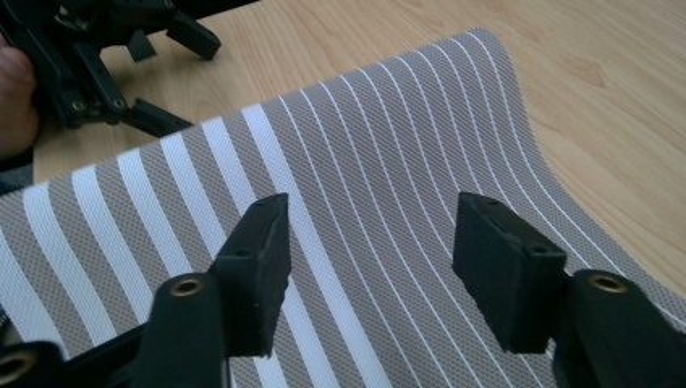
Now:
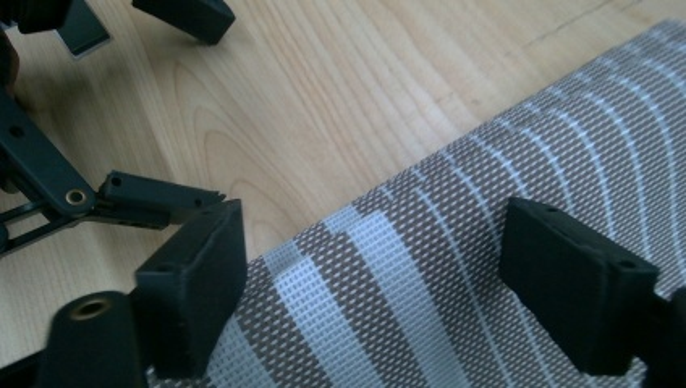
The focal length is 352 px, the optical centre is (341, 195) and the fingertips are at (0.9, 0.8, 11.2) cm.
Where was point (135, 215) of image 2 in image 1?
[144, 123]
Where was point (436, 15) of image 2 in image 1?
[346, 47]
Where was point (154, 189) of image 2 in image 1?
[156, 111]
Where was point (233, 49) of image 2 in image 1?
[224, 63]
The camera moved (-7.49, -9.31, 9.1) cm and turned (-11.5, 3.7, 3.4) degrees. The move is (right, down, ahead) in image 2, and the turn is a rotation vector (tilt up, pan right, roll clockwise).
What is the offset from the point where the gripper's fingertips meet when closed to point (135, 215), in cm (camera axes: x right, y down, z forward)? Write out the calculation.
Same point in image 1: (144, 123)
Lens distortion: small
Without the rotation = (144, 123) rotated by (11.5, -3.7, -3.4) degrees = (93, 55)
Shift in y = 55 - 215 = -160 px
Pixels from centre = 55 - 195 = -140 px
Depth = (focal length * move down - pixels from centre * move ahead) / shift = (352 * (-9.31) - (-140) * 9.1) / (-160) = (-3277.12 - (-1274)) / (-160) = -2003.12 / (-160) = 12.5 cm
Right of the camera = (x - centre x) * depth / focal length = (135 - 341) * 12.5 / 352 = -7.3 cm
Down from the camera = (y - centre y) * depth / focal length = (215 - 195) * 12.5 / 352 = 0.7 cm
Offset = (right, down, depth) - fingertips = (-7.3, 0.7, 12.5) - (0.9, 0.8, 11.2) = (-8.2, -0.1, 1.3) cm
If I closed now, would that point be between the fingertips? no
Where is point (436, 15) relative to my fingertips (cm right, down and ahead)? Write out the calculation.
Same point in image 1: (346, 47)
Lens distortion: small
Without the rotation = (346, 47) rotated by (11.5, -3.7, -3.4) degrees = (310, -45)
Shift in x = 310 - 436 = -126 px
Pixels from centre = 310 - 341 = -31 px
Depth = (focal length * move right - pixels from centre * move ahead) / shift = (352 * (-7.49) - (-31) * 9.1) / (-126) = (-2636.48 - (-282.1)) / (-126) = -2354.38 / (-126) = 18.7 cm
Right of the camera = (x - centre x) * depth / focal length = (436 - 341) * 18.7 / 352 = 5.0 cm
Down from the camera = (y - centre y) * depth / focal length = (15 - 195) * 18.7 / 352 = -9.6 cm
Offset = (right, down, depth) - fingertips = (5.0, -9.6, 18.7) - (0.9, 0.8, 11.2) = (4.1, -10.4, 7.5) cm
If I closed now, would that point be between the fingertips? no
